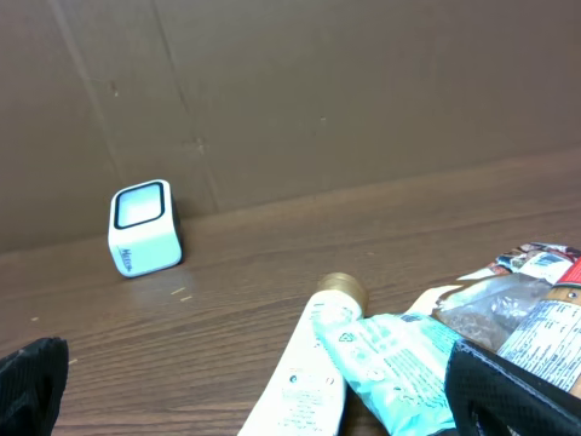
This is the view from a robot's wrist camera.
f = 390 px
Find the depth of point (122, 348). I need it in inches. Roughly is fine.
Roughly 15 inches.

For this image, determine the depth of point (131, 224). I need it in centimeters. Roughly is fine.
I'd estimate 51 centimeters.

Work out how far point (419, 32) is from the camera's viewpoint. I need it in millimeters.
That's 541 millimeters.

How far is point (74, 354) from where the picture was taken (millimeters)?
399 millimeters from the camera.

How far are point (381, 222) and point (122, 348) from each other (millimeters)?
Around 343 millimeters.

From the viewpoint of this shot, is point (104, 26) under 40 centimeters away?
nope

